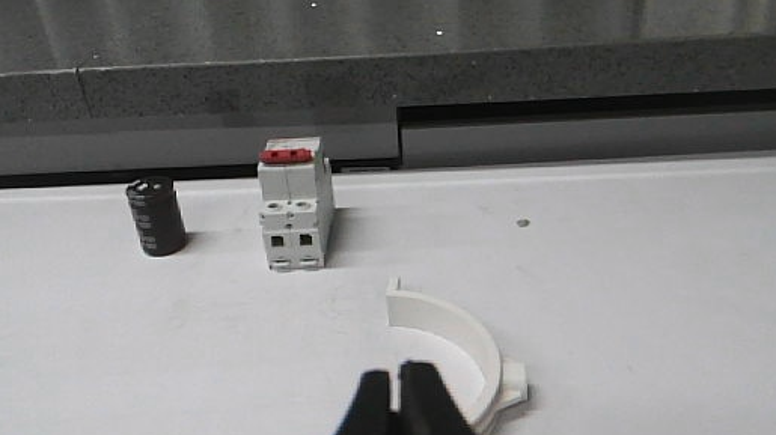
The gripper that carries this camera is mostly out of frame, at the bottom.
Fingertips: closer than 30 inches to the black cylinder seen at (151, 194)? yes
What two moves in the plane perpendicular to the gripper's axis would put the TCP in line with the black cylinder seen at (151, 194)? left 6.2 inches, down 3.0 inches
